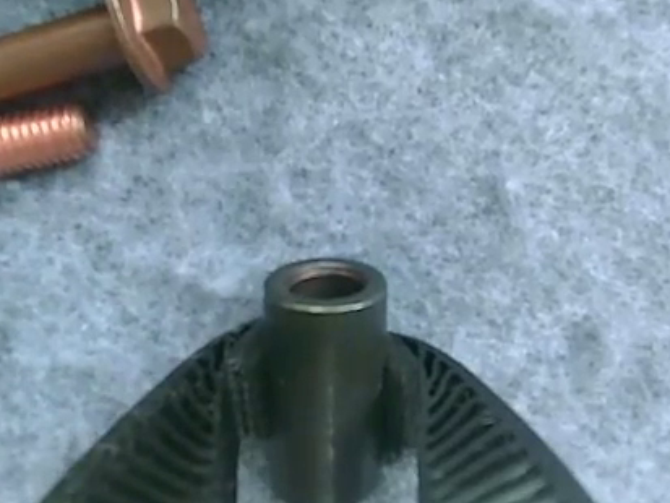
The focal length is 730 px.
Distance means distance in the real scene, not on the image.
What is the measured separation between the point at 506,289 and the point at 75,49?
0.273 ft

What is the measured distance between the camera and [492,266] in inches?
5.20

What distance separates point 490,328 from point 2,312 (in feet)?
0.283

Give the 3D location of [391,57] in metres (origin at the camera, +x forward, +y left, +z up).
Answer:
(0.130, -0.010, 0.035)

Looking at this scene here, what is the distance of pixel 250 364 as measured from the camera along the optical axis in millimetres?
111

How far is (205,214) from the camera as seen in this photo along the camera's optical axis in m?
0.133

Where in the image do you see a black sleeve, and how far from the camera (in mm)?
(323, 429), 109 mm

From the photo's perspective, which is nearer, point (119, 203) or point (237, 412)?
point (237, 412)

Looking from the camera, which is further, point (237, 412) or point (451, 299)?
point (451, 299)

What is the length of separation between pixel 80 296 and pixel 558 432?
0.088 meters

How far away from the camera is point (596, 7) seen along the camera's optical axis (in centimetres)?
12.7

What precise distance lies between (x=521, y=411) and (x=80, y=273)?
82mm

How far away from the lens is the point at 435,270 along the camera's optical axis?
0.133 metres

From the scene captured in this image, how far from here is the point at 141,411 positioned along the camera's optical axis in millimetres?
102

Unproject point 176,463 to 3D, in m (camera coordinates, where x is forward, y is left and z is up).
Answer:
(0.095, 0.019, -0.026)

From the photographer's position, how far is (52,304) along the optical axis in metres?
0.136

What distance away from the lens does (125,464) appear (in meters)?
0.094
